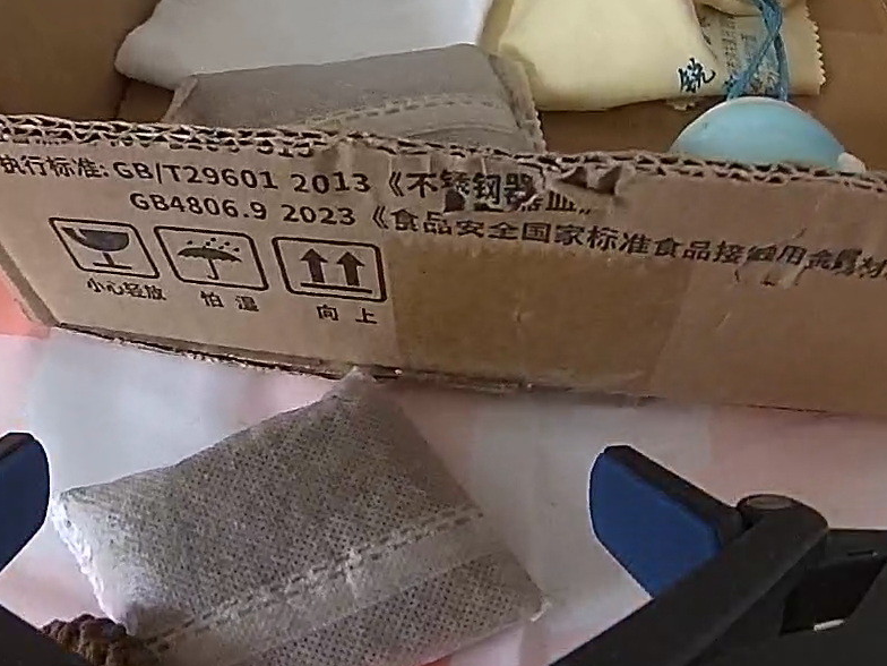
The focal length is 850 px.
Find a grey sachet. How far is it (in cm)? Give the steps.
Position in the image: (352, 104)
Endpoints: (195, 75), (531, 101)
Apparent span = sqrt((531 - 195)**2 + (101 - 75)**2) = 337 px
Real span ~ 8.4 cm
Depth = focal length * real span / apparent span = 850 * 8.4 / 337 = 21.2 cm
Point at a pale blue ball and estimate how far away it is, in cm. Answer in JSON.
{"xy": [765, 138], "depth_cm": 15.5}
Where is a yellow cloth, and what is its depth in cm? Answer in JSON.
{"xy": [623, 8], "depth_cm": 20.5}
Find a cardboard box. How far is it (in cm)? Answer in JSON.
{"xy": [578, 257], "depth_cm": 14.2}
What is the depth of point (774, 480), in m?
0.168
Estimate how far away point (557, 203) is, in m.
0.132
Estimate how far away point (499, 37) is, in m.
0.222
